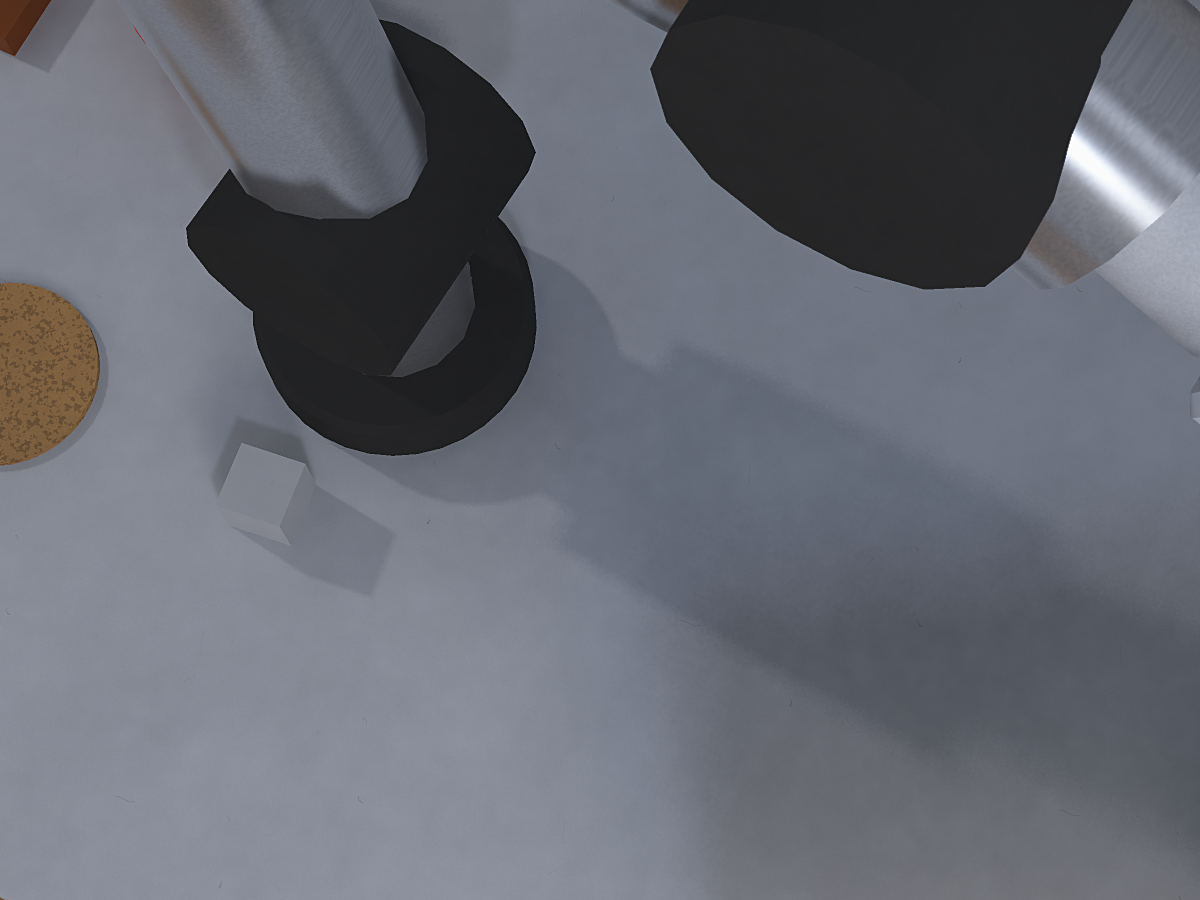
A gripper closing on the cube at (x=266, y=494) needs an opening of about 1.6 inches.
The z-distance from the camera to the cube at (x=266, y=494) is 33.7 inches.
